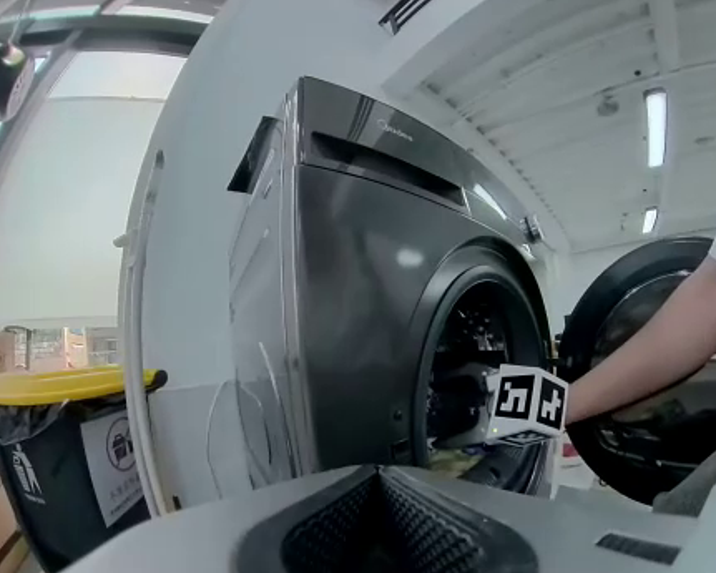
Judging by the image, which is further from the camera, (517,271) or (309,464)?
(517,271)

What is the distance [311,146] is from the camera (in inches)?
8.09

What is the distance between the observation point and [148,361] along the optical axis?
1.994 ft

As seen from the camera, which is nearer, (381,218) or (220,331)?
(381,218)

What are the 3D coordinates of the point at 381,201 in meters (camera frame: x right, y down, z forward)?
(0.020, -0.075, 0.224)

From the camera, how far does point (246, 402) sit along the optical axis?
0.375 meters

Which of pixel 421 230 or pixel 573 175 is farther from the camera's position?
pixel 573 175

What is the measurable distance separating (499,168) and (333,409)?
313.2cm

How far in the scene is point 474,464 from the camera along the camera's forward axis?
34.3cm

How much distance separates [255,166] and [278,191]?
0.579 feet

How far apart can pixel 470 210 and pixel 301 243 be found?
22.4 centimetres

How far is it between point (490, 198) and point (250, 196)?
354mm

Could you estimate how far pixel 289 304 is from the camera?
0.179 m

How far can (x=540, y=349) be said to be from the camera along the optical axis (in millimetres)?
414

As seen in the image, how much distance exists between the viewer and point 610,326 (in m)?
0.330

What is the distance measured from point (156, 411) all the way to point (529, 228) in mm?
900

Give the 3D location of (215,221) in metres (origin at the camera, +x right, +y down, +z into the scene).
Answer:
(-0.495, -0.240, 0.843)

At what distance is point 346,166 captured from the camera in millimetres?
215

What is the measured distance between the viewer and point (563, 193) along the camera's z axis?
2891mm

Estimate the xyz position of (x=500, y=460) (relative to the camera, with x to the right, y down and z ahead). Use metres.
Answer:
(0.259, 0.307, 0.338)

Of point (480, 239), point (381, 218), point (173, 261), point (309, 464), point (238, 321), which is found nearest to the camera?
point (309, 464)

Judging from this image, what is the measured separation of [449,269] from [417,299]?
2.57 inches

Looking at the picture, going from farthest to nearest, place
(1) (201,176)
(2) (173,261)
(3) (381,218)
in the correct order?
(1) (201,176)
(2) (173,261)
(3) (381,218)
